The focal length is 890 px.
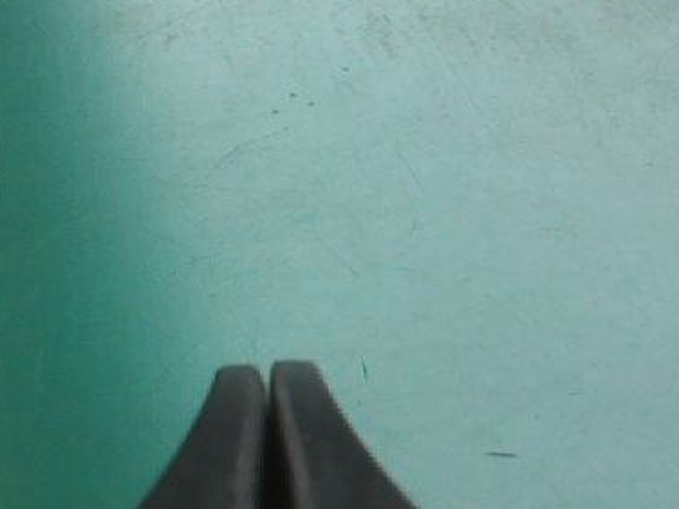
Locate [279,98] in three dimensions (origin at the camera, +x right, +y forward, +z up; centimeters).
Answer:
(-2.7, 40.1, 7.1)

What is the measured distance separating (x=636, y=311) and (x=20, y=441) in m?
0.214

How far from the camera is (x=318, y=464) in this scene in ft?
0.298

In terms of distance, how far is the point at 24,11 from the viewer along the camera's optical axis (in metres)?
0.452

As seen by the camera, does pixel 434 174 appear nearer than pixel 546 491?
No

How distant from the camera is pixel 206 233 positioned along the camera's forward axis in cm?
35.0

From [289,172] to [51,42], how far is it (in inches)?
6.17

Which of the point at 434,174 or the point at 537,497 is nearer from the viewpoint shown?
the point at 537,497

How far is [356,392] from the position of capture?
0.304m

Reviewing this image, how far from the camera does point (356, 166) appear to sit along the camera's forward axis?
0.372m

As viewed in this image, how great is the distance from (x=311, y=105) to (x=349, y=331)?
0.123 m

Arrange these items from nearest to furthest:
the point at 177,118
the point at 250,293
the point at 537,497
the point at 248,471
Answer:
the point at 248,471 < the point at 537,497 < the point at 250,293 < the point at 177,118

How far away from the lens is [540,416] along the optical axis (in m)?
0.298

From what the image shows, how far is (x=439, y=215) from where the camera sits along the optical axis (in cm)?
35.4

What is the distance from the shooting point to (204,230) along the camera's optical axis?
13.85 inches

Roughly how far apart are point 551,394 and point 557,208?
0.273 feet

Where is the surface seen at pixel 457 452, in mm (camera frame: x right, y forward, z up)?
(37, 290, -62)

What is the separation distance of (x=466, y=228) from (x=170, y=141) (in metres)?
0.134

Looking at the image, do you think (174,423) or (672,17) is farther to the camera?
(672,17)

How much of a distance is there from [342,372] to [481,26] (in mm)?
205

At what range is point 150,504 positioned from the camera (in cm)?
8.4

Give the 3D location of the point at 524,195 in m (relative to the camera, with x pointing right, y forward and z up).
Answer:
(0.072, 0.359, 0.023)

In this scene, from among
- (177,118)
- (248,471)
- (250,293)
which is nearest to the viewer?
(248,471)
